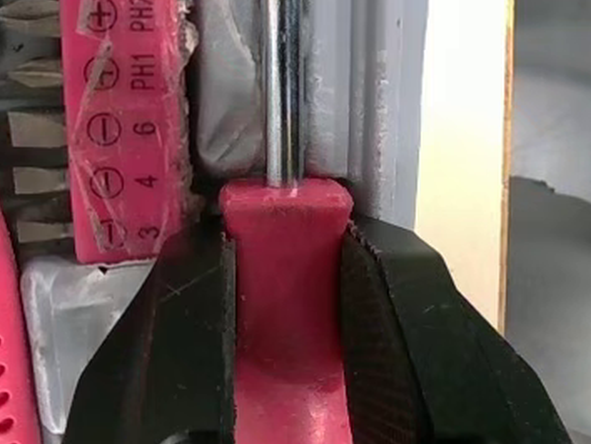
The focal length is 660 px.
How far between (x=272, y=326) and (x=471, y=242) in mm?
53

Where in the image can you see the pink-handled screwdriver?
[277, 334]

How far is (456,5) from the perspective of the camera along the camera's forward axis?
11.3 cm

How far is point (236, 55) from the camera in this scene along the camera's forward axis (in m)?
0.094

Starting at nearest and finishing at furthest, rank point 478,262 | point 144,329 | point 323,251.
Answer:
point 144,329 → point 323,251 → point 478,262

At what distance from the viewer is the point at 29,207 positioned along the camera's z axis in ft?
0.312

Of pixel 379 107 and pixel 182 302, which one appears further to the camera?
pixel 379 107

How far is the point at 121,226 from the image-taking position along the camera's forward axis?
93mm

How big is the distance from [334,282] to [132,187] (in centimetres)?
3.1

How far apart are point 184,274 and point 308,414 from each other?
3.3 centimetres

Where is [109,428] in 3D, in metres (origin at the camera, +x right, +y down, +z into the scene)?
(-0.017, 0.019, 0.060)

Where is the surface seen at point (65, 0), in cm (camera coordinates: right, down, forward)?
(-3.0, -2.9, 8.3)

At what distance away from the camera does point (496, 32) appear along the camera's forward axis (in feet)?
0.386

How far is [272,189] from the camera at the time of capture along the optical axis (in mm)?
93

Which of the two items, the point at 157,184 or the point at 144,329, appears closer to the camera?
the point at 144,329

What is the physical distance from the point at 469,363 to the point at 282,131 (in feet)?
0.138

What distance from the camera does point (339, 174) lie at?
102mm

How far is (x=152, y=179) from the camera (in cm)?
9.2
